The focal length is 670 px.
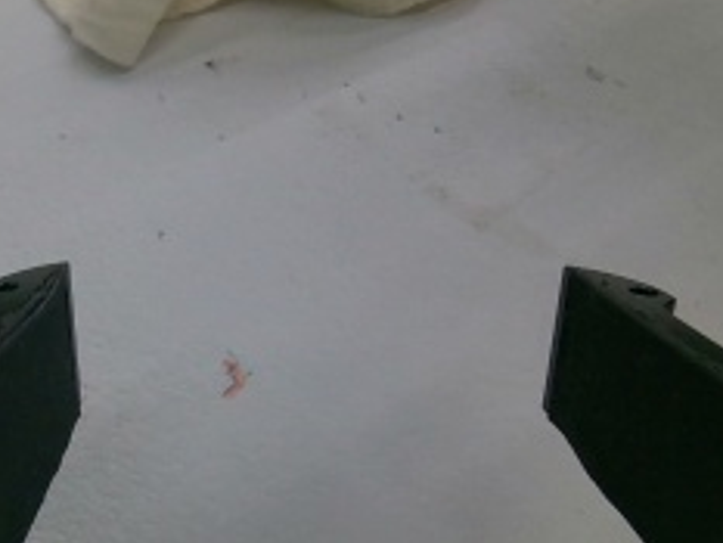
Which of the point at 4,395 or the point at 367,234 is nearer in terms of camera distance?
the point at 4,395

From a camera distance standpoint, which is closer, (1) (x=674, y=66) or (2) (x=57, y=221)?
(2) (x=57, y=221)

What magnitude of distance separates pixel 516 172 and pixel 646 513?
161 millimetres

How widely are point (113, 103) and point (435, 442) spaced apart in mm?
162

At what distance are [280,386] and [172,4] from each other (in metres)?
0.186

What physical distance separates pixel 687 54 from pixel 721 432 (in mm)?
268

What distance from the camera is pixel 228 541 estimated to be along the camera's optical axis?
0.140 m

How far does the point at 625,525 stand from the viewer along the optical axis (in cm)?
15.8

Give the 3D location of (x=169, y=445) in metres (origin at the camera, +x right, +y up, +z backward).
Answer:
(-0.045, -0.041, -0.151)

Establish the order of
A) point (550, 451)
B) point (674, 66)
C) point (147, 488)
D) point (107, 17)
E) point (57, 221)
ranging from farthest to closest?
point (674, 66)
point (107, 17)
point (57, 221)
point (550, 451)
point (147, 488)

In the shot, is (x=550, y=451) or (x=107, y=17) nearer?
(x=550, y=451)

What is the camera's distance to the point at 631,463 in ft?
0.292

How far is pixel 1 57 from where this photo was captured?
0.243 meters

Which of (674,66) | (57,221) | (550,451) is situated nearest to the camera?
(550,451)

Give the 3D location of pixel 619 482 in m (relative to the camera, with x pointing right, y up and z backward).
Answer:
(0.032, -0.027, -0.092)

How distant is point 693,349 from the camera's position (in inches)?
3.19

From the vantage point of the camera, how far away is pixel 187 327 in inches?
6.85

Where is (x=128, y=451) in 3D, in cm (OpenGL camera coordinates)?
(-5.4, -4.2, -14.8)

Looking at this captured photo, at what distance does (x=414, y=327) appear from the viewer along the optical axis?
0.185 meters

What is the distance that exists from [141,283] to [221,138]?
0.227 ft

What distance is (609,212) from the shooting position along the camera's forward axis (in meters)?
0.227

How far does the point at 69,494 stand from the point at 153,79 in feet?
0.531

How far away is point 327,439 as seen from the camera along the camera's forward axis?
0.523ft
